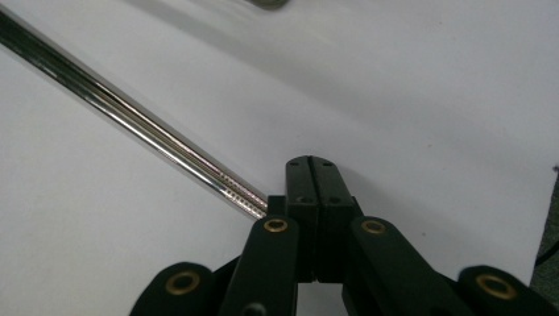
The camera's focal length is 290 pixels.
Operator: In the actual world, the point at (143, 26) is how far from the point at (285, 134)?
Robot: 0.085 metres
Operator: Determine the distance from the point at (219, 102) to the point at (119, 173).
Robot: 0.049 metres
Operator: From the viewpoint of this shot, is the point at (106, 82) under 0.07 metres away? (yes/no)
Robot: No
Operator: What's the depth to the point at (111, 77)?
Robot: 0.125 metres
